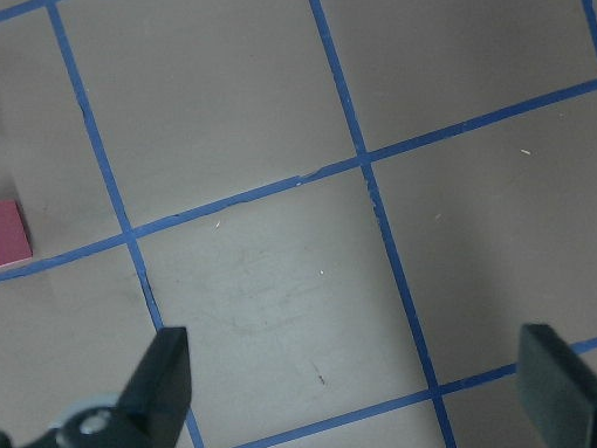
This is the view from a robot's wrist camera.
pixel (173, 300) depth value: 544 mm
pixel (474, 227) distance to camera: 518 mm
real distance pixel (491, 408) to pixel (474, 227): 179 mm
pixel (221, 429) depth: 554 mm
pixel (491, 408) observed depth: 535 mm
